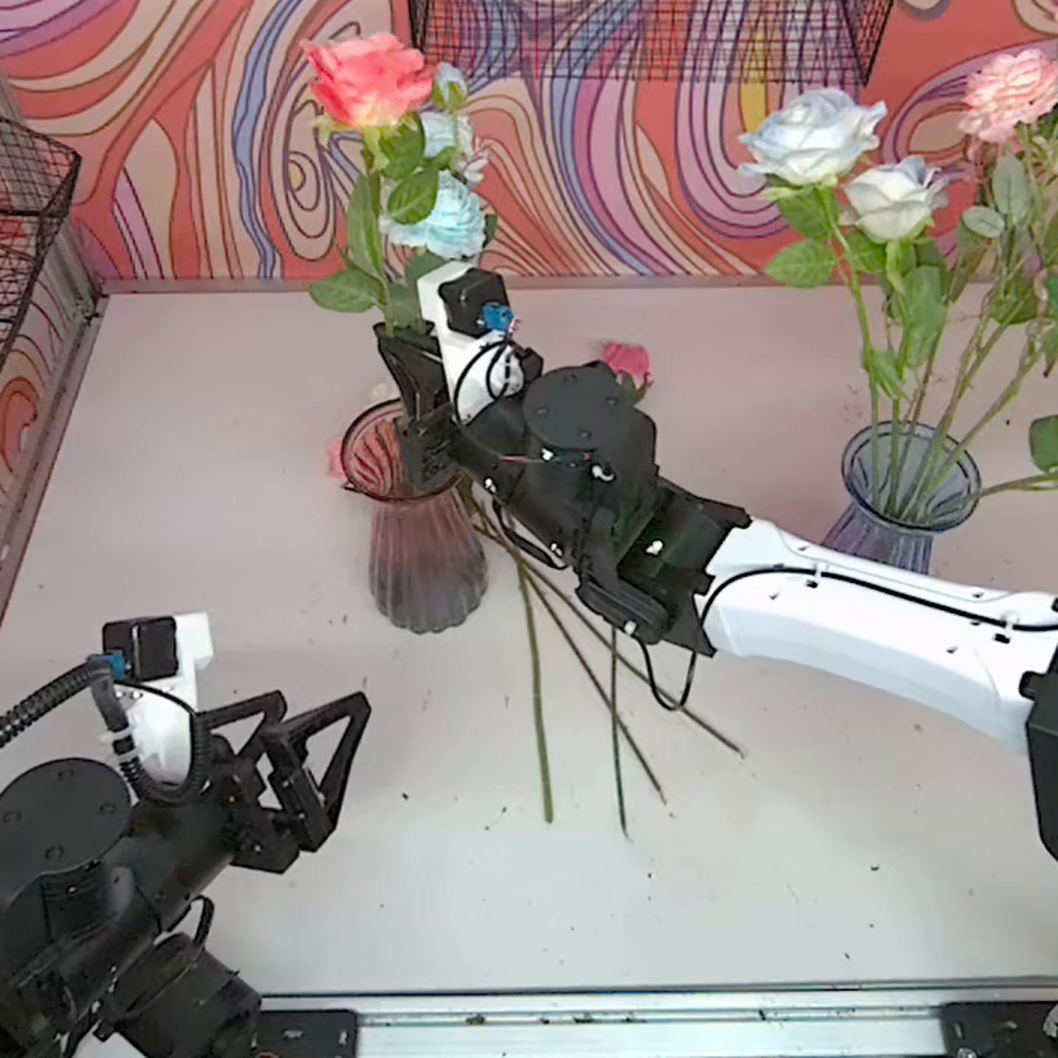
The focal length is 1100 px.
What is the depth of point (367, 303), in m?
0.700
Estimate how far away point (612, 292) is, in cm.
127.2
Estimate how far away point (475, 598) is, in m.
0.962
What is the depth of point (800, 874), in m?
0.838
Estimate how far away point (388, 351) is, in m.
0.727
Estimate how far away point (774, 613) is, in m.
0.568
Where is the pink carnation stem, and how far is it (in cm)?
(1034, 101), 69.9 cm
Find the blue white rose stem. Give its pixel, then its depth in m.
(887, 209), 0.744 m
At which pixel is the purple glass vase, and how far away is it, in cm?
(905, 480), 84.5 cm
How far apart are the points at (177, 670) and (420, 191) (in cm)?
32.4
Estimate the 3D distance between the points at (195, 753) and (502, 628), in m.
0.460
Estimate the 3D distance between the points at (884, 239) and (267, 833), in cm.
54.3
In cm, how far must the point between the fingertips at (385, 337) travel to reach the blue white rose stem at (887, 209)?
35.1
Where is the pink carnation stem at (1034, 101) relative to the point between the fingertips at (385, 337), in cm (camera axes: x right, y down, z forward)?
42.0, -14.9, -4.2
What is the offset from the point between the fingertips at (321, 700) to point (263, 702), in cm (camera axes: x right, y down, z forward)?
-3.7, 0.3, 0.7
